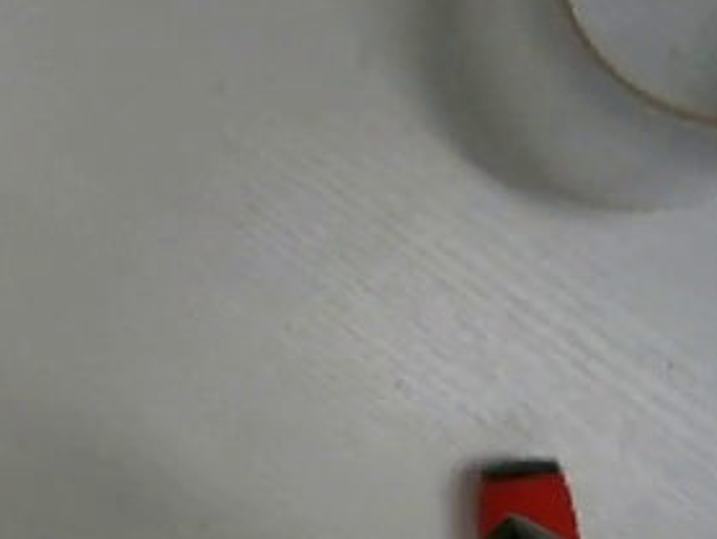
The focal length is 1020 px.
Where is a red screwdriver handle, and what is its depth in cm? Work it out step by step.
Position in the image: (524, 493)
Edges: (478, 504), (571, 504)
Size in pixels = 571 − 478 = 93 px
Real size ≈ 2.1 cm
Distance = focal length × real size ÷ size in pixels = 1020 × 2.1 ÷ 93 = 23.0 cm
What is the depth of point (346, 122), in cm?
25.0
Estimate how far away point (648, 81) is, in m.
0.254
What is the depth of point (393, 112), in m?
0.251
